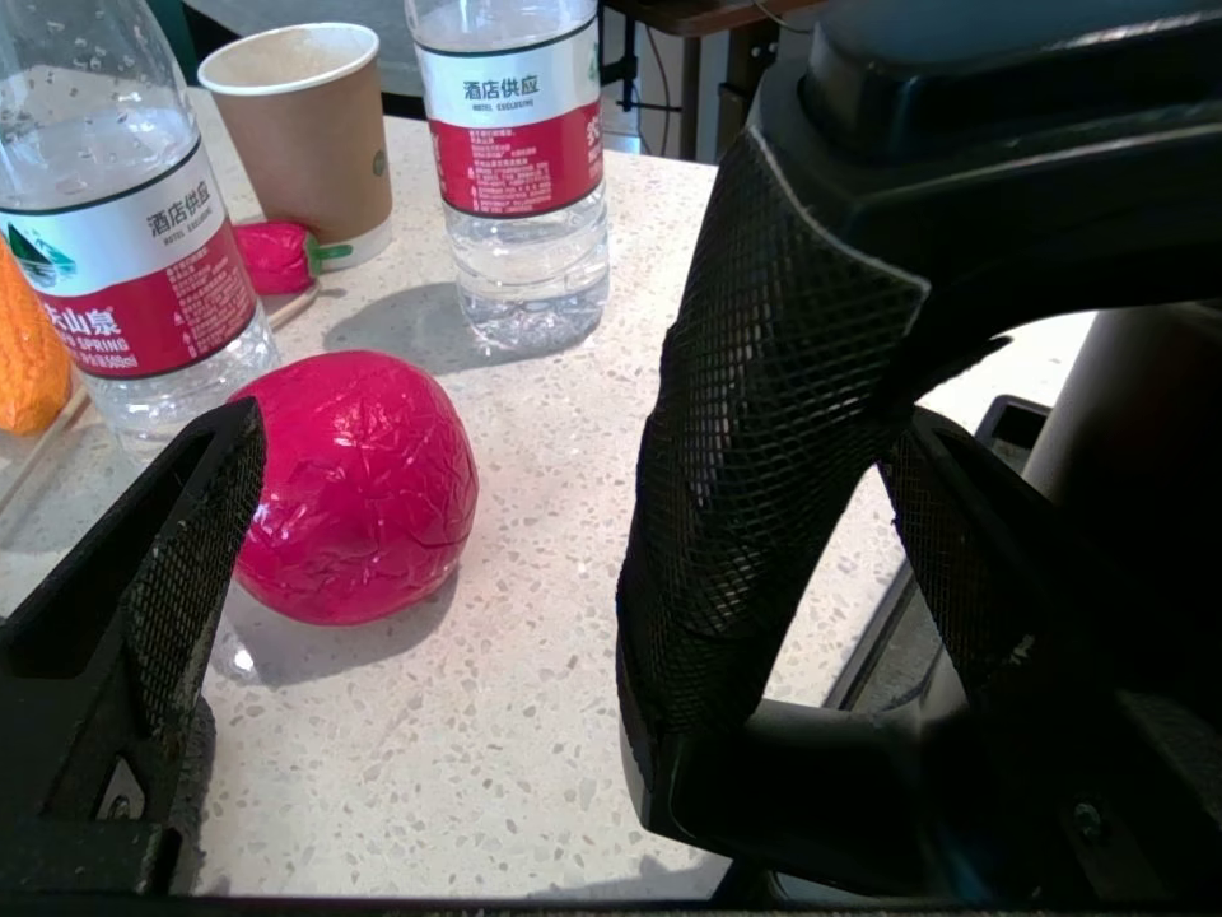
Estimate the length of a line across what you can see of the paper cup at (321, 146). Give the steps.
Real size ~ 6.5 cm
Edges: (239, 154), (385, 141)
Size in pixels = sqrt((385 - 239)**2 + (154 - 141)**2) = 147 px
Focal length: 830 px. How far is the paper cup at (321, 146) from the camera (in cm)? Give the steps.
Distance from the camera = focal length * real size / size in pixels = 830 * 6.5 / 147 = 36.7 cm
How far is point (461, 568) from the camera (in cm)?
26.9
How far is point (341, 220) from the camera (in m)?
0.39
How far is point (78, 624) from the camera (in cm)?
8.5
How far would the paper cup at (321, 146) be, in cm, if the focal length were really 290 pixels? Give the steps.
Distance from the camera = focal length * real size / size in pixels = 290 * 6.5 / 147 = 12.8 cm
